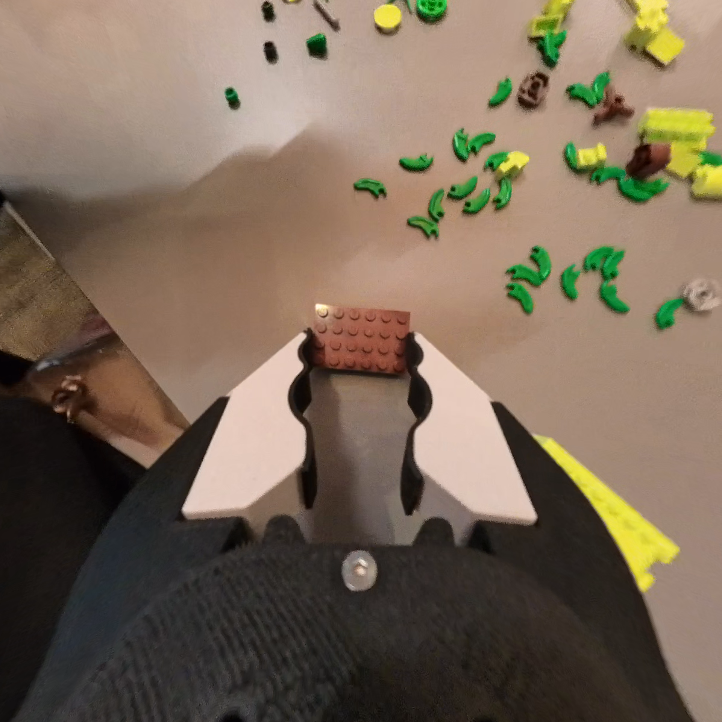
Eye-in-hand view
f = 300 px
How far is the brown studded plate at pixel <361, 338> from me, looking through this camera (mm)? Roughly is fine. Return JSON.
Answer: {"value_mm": 151}
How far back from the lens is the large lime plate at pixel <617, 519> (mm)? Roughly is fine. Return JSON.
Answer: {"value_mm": 124}
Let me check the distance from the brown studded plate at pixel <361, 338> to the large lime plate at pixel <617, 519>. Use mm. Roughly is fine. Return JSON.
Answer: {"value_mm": 132}
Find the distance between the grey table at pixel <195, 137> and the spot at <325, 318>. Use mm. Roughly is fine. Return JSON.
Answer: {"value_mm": 141}
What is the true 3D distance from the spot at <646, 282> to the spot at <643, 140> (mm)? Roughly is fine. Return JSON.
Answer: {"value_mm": 85}
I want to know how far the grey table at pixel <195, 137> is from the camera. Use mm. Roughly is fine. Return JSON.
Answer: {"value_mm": 180}
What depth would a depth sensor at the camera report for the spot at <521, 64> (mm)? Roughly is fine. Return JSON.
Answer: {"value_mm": 182}
